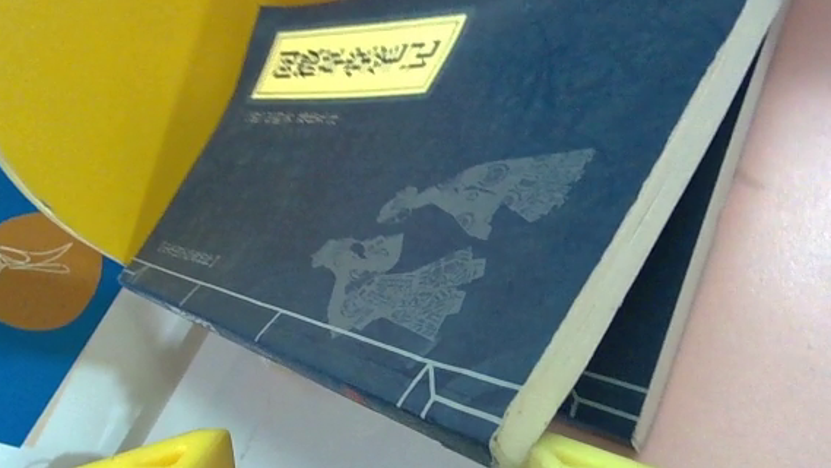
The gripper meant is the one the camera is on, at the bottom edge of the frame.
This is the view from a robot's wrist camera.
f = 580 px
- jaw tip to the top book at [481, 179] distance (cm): 5.9
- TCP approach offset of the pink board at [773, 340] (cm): 2.0
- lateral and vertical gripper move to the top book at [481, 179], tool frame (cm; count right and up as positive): [+2.3, +3.2]
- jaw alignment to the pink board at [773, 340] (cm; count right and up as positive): [+7.6, +1.0]
